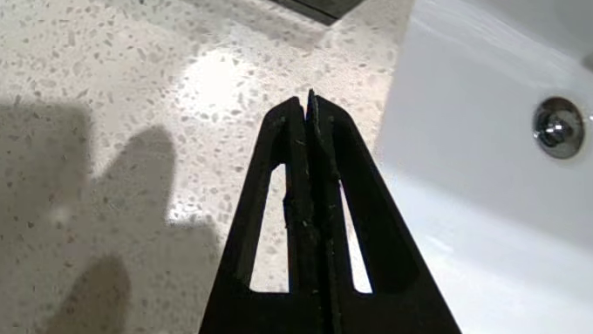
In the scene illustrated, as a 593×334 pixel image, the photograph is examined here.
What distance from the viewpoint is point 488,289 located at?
0.47 meters

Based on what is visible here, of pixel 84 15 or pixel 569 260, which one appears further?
pixel 569 260

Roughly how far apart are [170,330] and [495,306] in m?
0.31

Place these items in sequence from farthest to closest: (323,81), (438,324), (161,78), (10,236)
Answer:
1. (323,81)
2. (161,78)
3. (10,236)
4. (438,324)

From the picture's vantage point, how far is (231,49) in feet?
0.92

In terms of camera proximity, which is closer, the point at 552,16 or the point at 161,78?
the point at 161,78

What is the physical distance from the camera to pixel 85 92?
0.25 metres

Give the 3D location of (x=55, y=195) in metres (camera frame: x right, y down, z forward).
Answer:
(-0.107, 0.013, 0.244)

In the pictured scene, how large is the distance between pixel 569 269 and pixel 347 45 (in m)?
0.33

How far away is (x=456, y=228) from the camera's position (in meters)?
0.48

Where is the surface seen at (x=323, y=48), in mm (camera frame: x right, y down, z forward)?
(14, -63, 299)

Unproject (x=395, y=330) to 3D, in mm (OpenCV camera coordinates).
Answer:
(14, 23, 81)

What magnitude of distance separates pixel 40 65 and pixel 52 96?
0.049 ft

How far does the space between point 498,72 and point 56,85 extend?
1.290ft

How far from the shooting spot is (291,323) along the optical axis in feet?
0.27

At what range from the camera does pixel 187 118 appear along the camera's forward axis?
269 millimetres

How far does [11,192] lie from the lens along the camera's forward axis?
0.24 meters

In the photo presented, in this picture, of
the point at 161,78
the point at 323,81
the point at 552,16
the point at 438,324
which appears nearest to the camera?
the point at 438,324

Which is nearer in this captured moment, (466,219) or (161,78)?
(161,78)

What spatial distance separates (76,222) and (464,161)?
13.59 inches

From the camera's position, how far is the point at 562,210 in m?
0.52

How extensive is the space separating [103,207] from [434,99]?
32.0 centimetres

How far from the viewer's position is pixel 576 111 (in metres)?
0.54
